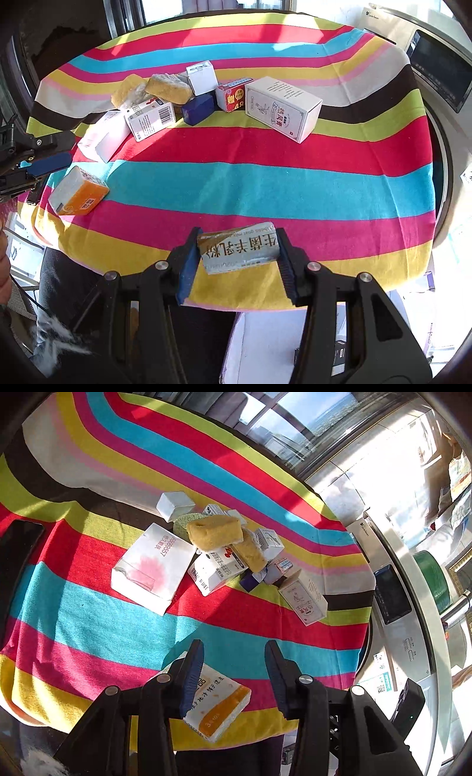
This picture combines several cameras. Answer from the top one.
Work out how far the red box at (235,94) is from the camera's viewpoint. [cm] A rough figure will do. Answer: 25 cm
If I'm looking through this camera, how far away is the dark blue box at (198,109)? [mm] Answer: 240 mm
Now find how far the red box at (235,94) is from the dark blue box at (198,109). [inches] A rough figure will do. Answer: 2 in
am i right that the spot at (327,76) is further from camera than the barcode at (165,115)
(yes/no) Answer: yes
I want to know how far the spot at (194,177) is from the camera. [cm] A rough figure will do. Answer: 20 cm
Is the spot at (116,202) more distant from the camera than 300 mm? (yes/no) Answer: no
